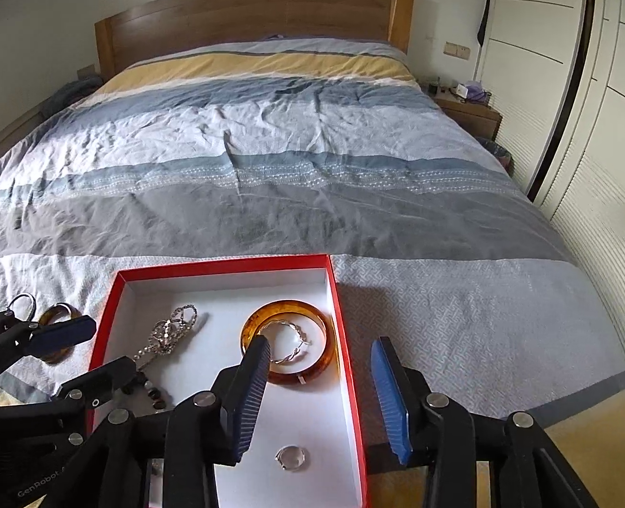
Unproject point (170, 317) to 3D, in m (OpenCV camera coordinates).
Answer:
(-0.130, 0.056, 0.244)

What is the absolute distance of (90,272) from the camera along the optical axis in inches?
11.15

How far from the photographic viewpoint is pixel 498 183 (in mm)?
450

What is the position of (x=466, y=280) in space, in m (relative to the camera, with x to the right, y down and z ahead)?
(0.164, 0.027, 0.285)

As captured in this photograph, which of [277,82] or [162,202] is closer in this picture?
[162,202]

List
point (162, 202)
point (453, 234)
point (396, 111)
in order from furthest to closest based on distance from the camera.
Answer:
point (396, 111) > point (162, 202) > point (453, 234)

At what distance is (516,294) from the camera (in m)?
0.270

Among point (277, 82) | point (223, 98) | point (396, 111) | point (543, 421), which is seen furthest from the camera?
point (277, 82)

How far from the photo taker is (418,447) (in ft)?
0.197

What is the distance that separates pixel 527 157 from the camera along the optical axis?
1067 mm

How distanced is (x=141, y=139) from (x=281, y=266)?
0.570 m

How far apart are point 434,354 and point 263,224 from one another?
231mm

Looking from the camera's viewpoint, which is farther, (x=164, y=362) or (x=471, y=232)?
(x=471, y=232)

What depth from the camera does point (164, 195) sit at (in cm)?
39.3

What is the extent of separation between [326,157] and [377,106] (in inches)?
15.03

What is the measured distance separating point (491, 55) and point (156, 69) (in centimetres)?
177.1

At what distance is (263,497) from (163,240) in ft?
0.952

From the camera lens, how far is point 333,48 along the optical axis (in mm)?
1095

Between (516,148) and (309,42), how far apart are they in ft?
3.669

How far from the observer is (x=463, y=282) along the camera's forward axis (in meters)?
0.282

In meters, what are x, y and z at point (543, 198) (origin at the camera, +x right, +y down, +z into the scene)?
(1.028, -0.264, 1.011)

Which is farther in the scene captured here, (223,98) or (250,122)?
(223,98)

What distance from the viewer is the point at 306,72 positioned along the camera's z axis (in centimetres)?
101.3
